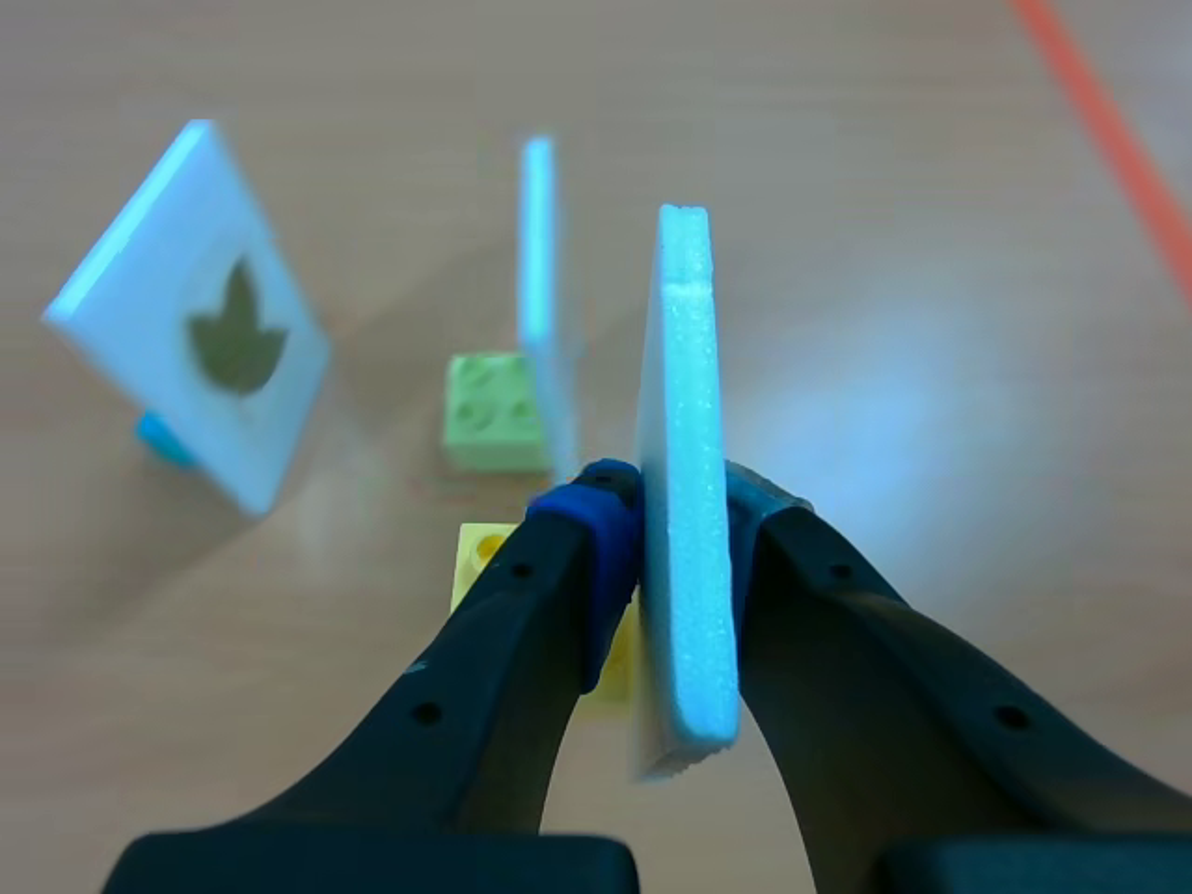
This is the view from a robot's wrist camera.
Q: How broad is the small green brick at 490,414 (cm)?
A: 2.6 centimeters
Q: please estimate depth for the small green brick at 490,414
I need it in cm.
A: 20.9 centimeters
